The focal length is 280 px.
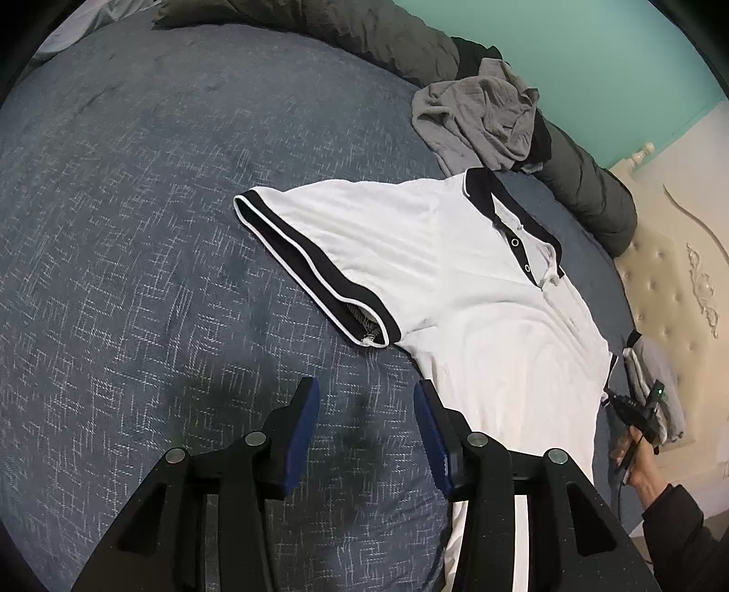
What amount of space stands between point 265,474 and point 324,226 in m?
0.177

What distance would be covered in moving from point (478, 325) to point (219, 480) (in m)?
0.255

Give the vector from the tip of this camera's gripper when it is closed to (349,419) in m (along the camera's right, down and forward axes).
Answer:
(-0.010, 0.038, 0.046)

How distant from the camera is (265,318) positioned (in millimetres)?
170

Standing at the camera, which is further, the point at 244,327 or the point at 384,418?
the point at 384,418

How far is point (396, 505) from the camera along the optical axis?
0.172 metres

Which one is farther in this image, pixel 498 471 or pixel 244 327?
pixel 244 327

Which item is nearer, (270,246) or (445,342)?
(270,246)

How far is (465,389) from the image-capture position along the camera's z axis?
223 mm

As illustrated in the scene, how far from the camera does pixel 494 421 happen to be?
228mm

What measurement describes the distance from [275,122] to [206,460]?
0.313 m

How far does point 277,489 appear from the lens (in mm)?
63

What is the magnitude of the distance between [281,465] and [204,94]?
1.228ft

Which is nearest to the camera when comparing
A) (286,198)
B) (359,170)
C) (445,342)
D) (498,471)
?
(498,471)

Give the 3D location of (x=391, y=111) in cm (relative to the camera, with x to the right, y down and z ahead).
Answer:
(4.4, -33.1, 38.0)

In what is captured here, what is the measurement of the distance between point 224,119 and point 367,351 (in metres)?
0.274

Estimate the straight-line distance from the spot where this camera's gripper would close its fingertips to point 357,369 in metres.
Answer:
0.061

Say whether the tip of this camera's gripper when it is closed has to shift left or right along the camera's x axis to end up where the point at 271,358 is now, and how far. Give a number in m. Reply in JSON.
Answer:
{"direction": "left", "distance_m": 0.057}

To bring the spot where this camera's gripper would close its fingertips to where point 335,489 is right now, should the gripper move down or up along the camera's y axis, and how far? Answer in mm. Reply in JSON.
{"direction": "down", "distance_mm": 82}

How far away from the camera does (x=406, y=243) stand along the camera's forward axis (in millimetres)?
245

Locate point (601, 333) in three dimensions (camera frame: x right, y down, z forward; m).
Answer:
(0.599, 0.058, 0.521)

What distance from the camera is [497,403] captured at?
23.9cm

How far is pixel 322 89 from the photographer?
1.044ft

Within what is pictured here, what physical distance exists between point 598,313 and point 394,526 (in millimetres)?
736

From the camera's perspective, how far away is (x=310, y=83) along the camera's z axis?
1.028 feet

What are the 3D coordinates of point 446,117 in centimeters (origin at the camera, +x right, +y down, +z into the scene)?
(15.2, -36.1, 41.9)

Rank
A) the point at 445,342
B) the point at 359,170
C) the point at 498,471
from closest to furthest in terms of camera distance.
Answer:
1. the point at 498,471
2. the point at 445,342
3. the point at 359,170
